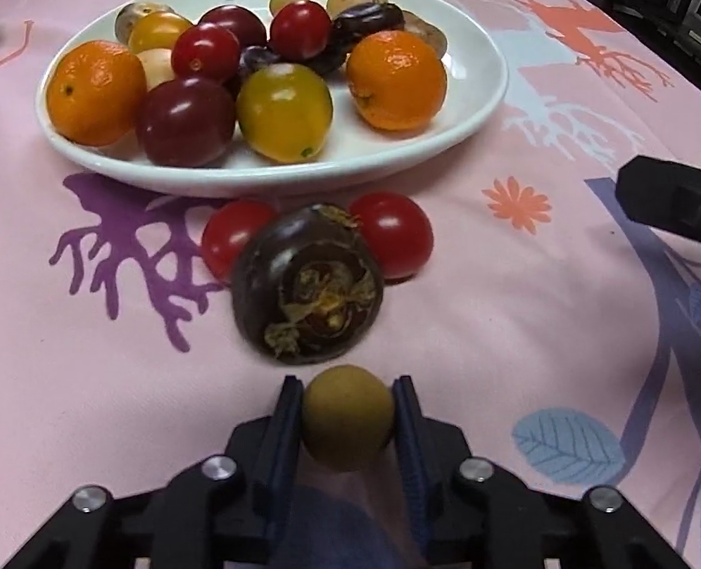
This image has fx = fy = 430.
(1) What's the 3D distance the surface at 118,141 to the surface at 88,115 (mm)?
Solution: About 26 millimetres.
(2) Which of the surface at 118,141 and the surface at 123,22 is the camera farther from?
Solution: The surface at 123,22.
(3) What distance is there between the surface at 237,65 and the surface at 123,22 (mm)?
Solution: About 123 millimetres.
(4) Figure out the depth difference between the surface at 499,138 and the closer surface at 127,527
Give it in mm.
Solution: About 151 millimetres.
